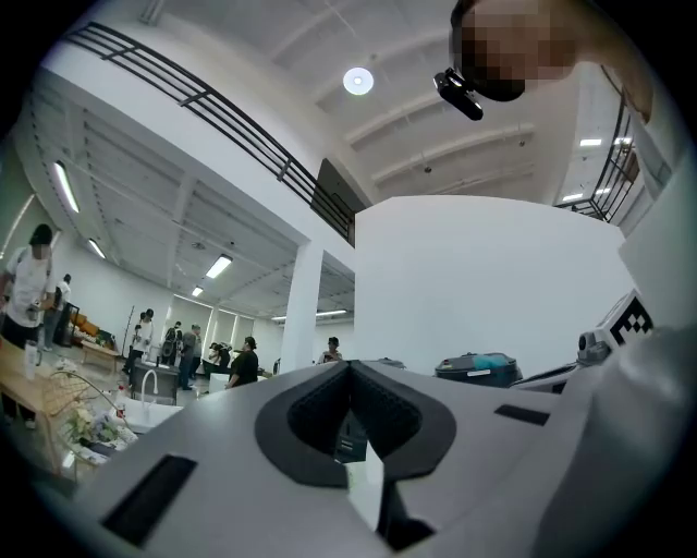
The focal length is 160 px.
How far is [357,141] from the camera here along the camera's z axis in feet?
13.263

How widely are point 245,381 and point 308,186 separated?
3.170 m

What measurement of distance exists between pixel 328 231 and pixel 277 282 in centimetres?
206.2

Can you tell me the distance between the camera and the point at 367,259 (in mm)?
2617

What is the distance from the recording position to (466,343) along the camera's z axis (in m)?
1.468

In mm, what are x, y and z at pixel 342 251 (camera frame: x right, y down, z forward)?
(-90, -449, 2468)

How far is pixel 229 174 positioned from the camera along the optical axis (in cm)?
112.9

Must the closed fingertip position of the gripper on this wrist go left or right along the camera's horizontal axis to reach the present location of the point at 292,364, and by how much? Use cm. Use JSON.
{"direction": "left", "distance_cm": 51.0}

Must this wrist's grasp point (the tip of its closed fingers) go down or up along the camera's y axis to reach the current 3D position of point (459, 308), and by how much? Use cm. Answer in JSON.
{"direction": "down", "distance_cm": 26.3}

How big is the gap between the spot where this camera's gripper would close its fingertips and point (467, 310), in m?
1.993

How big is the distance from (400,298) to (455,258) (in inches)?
34.31

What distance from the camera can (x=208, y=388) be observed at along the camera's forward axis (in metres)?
3.087

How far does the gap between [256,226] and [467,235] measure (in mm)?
2810

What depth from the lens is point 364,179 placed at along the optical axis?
4352 millimetres

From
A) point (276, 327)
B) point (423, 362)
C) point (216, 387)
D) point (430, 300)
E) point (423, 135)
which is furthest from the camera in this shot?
point (276, 327)

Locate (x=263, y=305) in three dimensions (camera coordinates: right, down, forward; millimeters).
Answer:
(-2985, 872, 5363)

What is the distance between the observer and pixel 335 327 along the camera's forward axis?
18.020ft

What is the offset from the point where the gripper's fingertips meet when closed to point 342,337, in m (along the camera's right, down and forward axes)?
(-0.201, 1.783, 5.079)

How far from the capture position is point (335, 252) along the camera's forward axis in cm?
231.8

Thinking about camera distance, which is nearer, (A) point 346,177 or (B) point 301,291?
(B) point 301,291

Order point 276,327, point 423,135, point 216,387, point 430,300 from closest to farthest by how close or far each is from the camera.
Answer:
1. point 430,300
2. point 216,387
3. point 423,135
4. point 276,327

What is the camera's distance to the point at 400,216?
2591 millimetres

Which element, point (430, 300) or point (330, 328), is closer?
point (430, 300)

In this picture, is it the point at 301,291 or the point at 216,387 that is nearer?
the point at 301,291

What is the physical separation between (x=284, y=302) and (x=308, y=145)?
168.91 inches

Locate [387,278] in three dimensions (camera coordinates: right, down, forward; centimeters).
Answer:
(54.5, -3.3, 228.6)

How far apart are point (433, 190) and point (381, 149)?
8.005 feet
